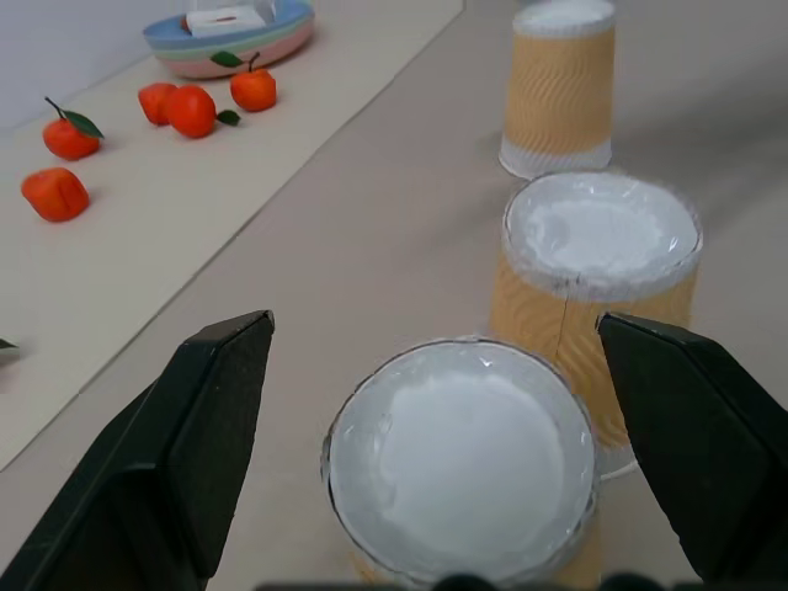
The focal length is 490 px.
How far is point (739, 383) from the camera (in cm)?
6.8
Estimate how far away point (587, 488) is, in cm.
9.3
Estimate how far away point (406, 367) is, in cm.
11.1
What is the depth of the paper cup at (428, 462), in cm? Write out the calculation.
Physical span ≈ 5.4 cm
Endpoints: (323, 462), (595, 462)
Span in pixels = 595 − 323 = 272 px
Distance from the camera = focal length × physical span / span in pixels = 490 × 5.4 / 272 = 9.7 cm
